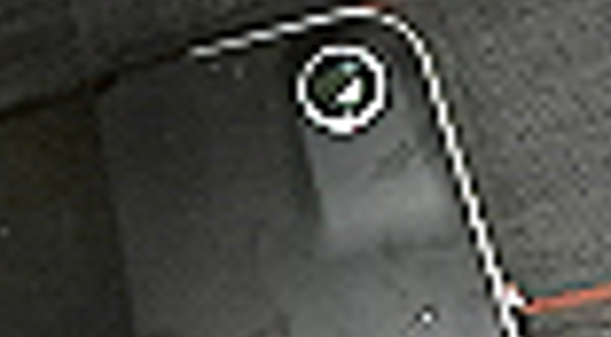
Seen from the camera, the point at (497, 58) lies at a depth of 69.8 cm.
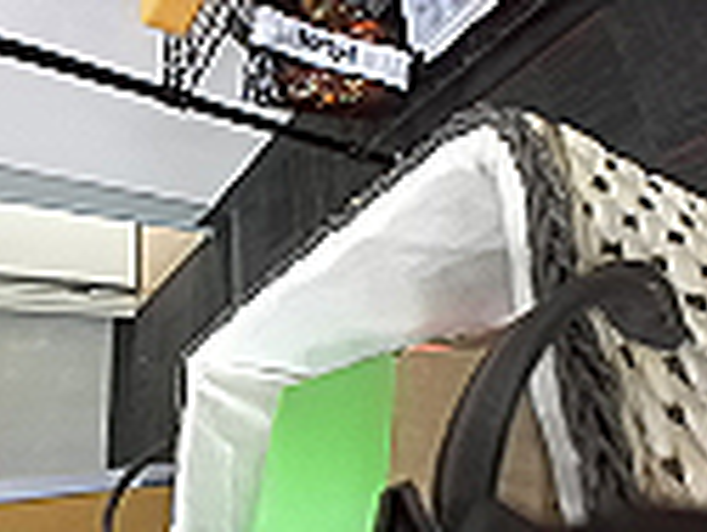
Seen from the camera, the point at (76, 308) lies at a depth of 280.1 cm.
